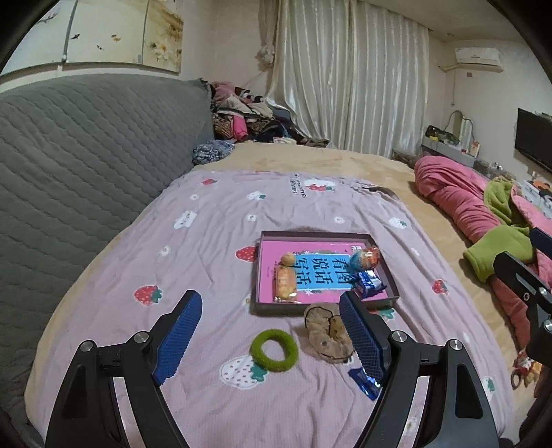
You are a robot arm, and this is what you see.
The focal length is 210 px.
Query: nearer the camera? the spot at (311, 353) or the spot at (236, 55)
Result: That's the spot at (311, 353).
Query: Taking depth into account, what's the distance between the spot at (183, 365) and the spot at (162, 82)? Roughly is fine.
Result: The distance is about 1305 mm.
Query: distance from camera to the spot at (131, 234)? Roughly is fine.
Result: The camera is 538 mm from the spot at (131, 234).
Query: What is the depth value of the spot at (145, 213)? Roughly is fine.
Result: It's about 651 mm away.
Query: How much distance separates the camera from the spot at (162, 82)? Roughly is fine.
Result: I'd estimate 850 mm.
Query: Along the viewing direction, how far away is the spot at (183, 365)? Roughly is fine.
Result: Around 272 mm.
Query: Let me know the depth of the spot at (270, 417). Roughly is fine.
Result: About 218 mm from the camera.
